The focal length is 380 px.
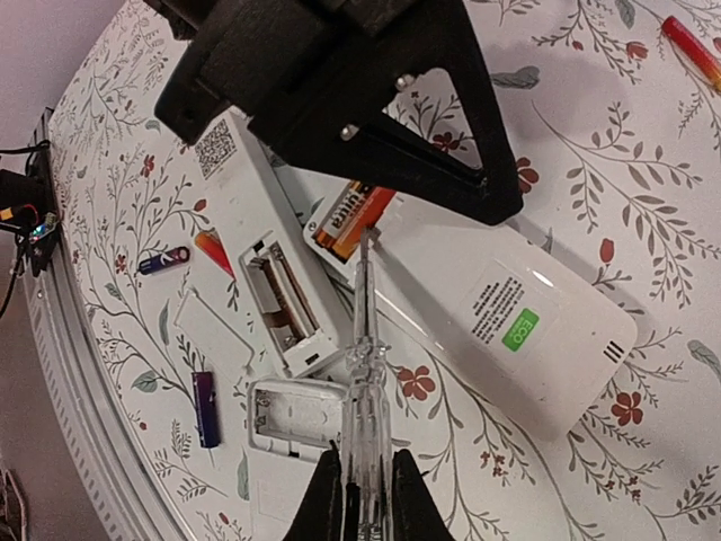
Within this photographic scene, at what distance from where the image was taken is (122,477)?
22.6 centimetres

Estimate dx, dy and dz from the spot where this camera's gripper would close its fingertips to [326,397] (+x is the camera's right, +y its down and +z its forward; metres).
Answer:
(-0.016, 0.001, 0.059)

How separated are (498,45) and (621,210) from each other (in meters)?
0.098

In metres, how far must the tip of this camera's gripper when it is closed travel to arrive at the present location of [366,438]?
0.011

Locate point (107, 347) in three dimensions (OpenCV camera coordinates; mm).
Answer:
(-196, 61, 247)

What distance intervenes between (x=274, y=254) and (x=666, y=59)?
21.1 centimetres

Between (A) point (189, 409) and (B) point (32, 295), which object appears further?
(B) point (32, 295)

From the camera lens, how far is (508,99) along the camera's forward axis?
0.153 meters

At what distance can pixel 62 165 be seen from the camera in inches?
13.60

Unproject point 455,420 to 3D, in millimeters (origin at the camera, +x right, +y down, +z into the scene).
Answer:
(38, 61, 144)

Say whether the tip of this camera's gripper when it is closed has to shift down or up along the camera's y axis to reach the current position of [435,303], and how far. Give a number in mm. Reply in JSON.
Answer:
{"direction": "up", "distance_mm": 40}

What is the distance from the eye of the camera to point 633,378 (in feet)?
0.387

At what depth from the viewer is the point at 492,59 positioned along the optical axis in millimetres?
159

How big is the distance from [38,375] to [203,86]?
0.428 meters

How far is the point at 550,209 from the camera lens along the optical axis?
0.141 m

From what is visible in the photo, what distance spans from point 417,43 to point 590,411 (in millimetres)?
138

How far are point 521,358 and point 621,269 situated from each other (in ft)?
0.181

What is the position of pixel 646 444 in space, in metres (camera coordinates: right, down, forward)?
(0.110, 0.068, 0.111)

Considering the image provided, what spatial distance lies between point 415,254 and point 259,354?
0.096 m

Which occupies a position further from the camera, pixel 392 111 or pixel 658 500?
pixel 392 111

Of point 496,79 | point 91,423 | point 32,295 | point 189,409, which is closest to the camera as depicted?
point 496,79

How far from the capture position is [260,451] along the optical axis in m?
0.158

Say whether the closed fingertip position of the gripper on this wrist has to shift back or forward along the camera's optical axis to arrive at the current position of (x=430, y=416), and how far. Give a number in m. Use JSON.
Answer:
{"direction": "forward", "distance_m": 0.055}

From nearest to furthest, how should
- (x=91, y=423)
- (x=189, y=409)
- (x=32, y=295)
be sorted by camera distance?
(x=189, y=409) → (x=91, y=423) → (x=32, y=295)

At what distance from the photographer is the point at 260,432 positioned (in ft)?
0.548

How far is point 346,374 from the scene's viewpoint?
0.166 meters

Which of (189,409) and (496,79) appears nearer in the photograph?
(496,79)
